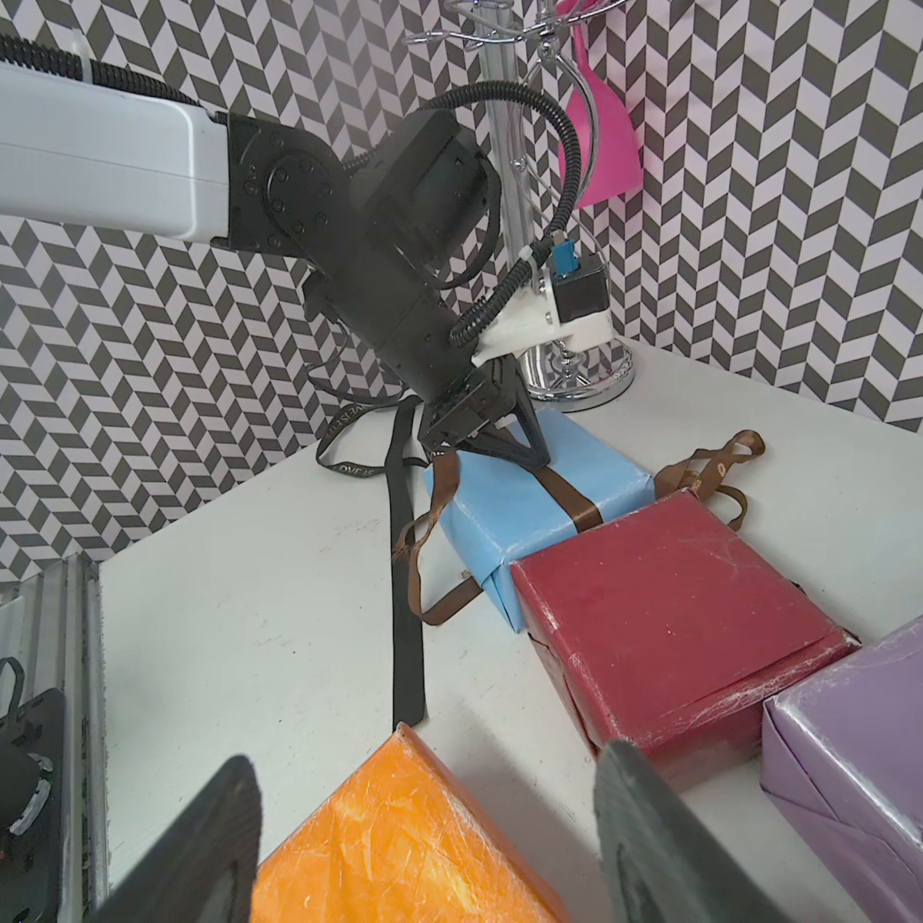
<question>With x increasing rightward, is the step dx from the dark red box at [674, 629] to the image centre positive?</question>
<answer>no</answer>
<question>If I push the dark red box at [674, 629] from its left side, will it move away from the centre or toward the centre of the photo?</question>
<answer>away from the centre</answer>
